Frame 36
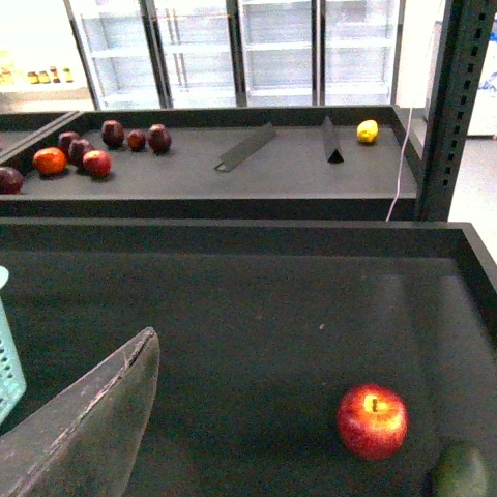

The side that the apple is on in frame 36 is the right.
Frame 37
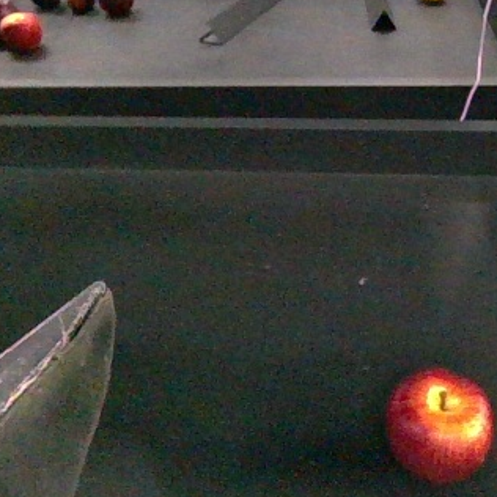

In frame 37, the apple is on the right.
